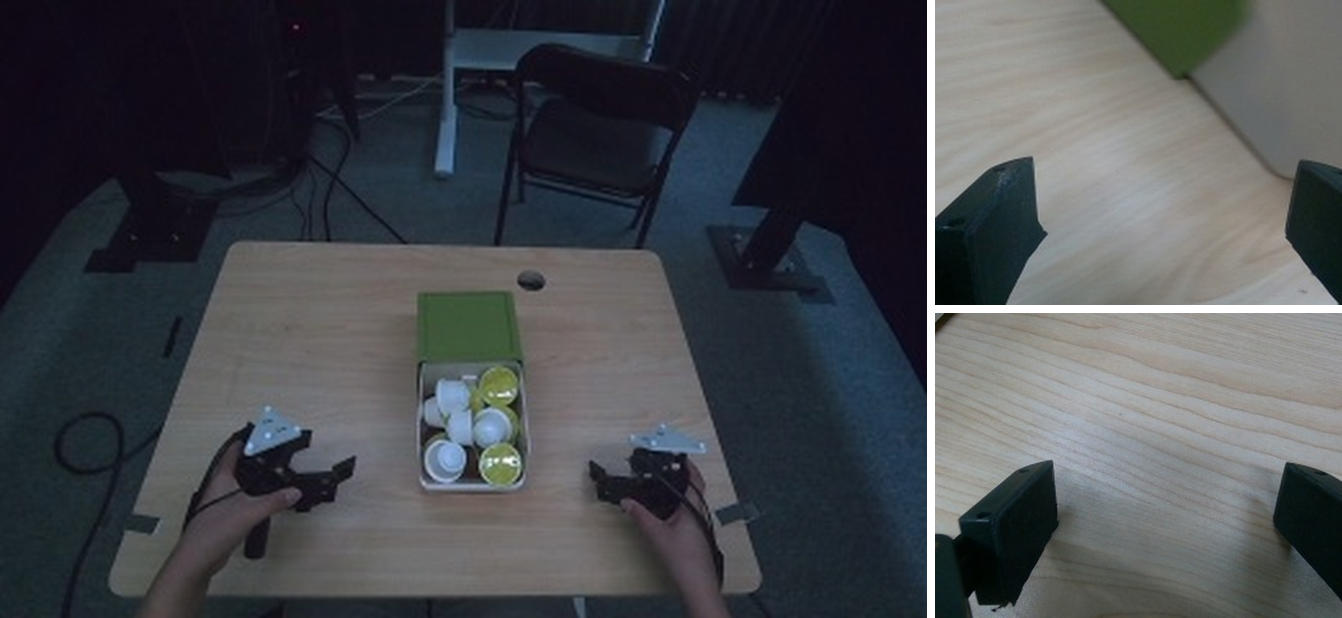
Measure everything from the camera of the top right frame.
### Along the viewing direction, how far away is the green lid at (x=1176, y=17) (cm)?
22.3 centimetres

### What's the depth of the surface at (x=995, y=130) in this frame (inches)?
7.8 inches

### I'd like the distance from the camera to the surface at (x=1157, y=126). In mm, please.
223 millimetres

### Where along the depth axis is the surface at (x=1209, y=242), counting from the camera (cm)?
18.1 centimetres

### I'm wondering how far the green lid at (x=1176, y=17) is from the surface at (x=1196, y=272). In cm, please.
15.3 centimetres

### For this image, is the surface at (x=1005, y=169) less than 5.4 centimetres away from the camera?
nope

